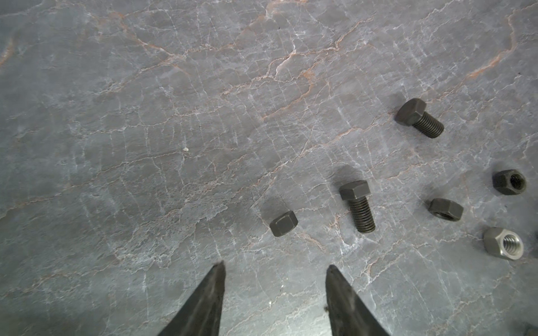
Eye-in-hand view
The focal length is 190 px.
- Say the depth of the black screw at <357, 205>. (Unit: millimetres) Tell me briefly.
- 161 millimeters.
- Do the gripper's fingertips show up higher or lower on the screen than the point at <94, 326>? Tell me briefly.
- In the image, the gripper's fingertips appear higher than the point at <94, 326>.
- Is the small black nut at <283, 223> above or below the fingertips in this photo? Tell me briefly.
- The small black nut at <283, 223> appears above the fingertips in the photo.
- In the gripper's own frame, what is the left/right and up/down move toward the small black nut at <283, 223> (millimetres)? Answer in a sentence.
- Move the gripper 9 millimeters to the right and 28 millimeters down.
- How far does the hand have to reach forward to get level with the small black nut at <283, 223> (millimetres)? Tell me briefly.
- 64 millimeters more.
